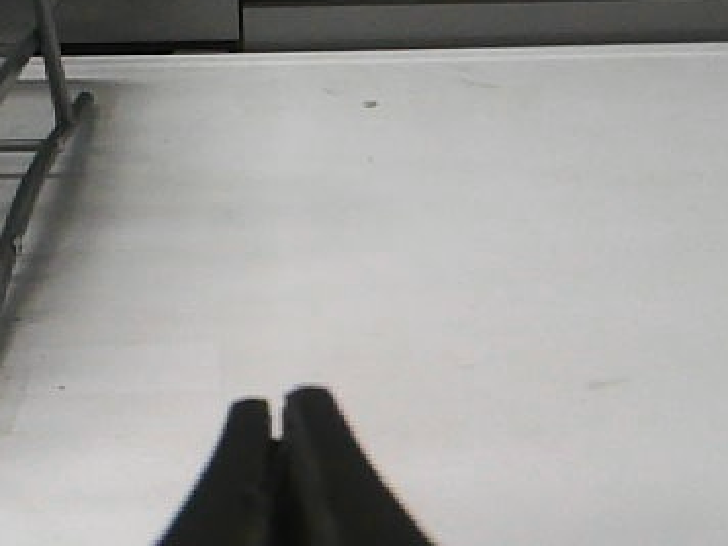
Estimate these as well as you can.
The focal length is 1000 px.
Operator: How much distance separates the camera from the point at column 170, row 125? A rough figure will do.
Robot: 58 cm
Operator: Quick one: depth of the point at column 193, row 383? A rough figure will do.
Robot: 39 cm
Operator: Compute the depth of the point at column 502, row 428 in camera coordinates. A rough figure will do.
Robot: 38 cm
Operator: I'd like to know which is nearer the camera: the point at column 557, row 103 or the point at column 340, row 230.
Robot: the point at column 340, row 230
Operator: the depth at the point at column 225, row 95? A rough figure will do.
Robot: 62 cm
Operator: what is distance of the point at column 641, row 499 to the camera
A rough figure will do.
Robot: 35 cm
